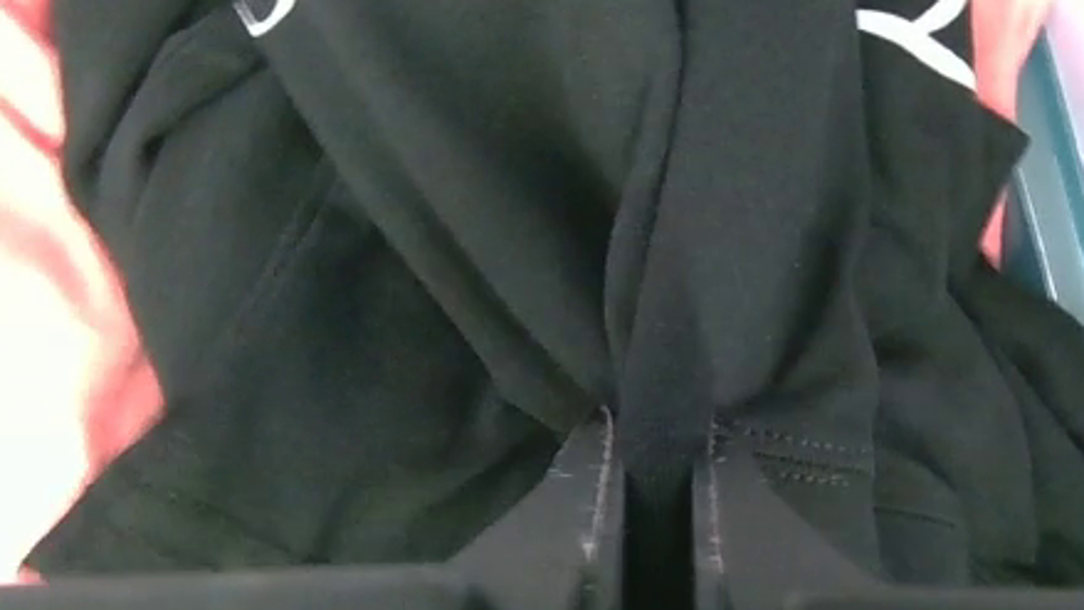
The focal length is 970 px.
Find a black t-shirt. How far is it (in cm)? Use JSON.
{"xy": [519, 53], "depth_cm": 13.8}
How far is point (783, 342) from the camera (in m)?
0.133
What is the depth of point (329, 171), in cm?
15.7
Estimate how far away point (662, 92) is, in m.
0.132
